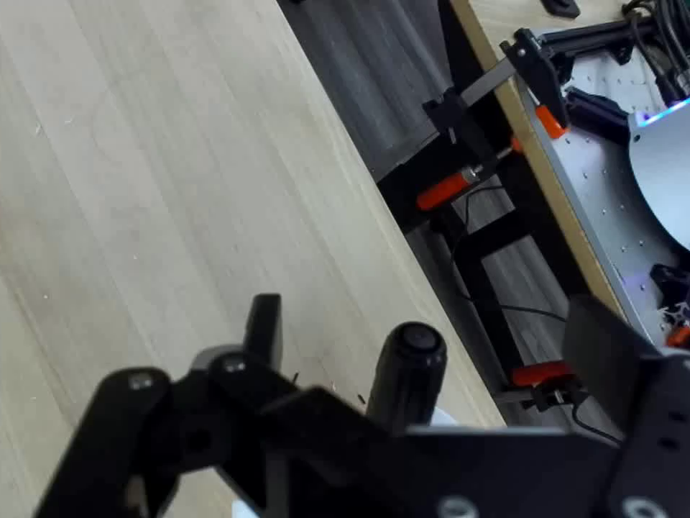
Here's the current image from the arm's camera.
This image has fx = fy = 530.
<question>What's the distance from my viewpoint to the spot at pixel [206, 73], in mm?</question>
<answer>Approx. 329 millimetres</answer>
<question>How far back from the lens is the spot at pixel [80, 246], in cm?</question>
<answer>Approx. 24.8 centimetres</answer>
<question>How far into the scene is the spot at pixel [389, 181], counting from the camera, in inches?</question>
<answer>Approx. 27.9 inches</answer>
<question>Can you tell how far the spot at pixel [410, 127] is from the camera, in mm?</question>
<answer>Approx. 1797 millimetres</answer>
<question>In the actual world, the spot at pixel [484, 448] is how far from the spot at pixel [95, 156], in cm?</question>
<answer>Approx. 24.9 centimetres</answer>
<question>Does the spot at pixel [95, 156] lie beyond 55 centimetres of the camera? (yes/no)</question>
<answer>No</answer>
